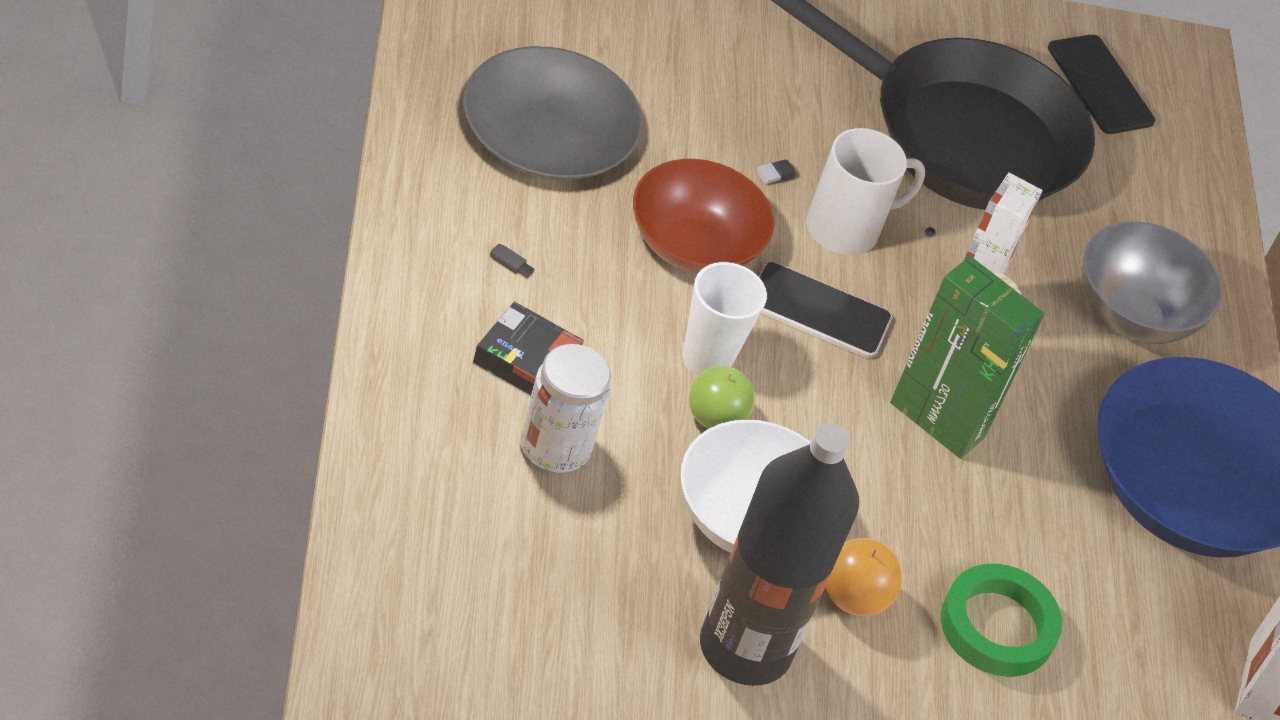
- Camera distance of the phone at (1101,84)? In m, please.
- Depth: 3.04 metres.
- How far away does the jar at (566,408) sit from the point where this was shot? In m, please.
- Depth: 2.47 metres.
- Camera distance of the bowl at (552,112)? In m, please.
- The depth is 2.84 metres.
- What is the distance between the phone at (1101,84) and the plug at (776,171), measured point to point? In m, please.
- It's about 0.44 metres.
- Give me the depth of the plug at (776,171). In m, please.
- 2.84 metres or so.
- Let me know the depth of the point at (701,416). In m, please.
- Somewhere near 2.59 metres.
